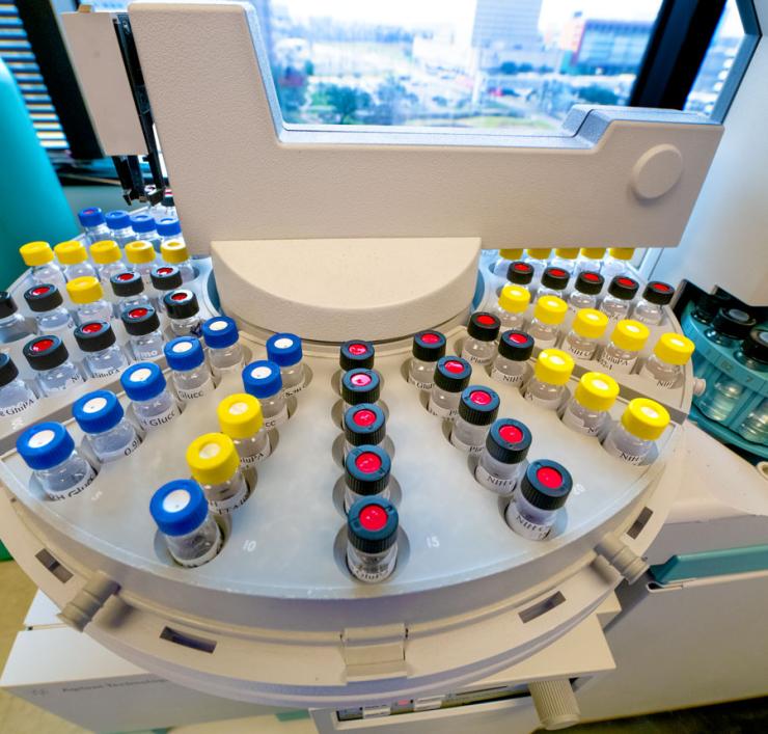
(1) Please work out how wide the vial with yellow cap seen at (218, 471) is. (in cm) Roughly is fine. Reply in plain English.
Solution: It measures about 1cm.
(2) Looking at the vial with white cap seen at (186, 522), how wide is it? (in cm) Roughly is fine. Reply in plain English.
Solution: 1cm
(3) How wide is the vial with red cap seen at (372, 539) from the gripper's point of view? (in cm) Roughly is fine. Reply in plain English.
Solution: I'd put it at 1cm.
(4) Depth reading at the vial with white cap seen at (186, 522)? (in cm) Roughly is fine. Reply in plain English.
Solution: Roughly 11cm from the viewpoint.
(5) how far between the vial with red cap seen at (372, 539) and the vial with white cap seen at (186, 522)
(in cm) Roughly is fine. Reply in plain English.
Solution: roughly 4cm
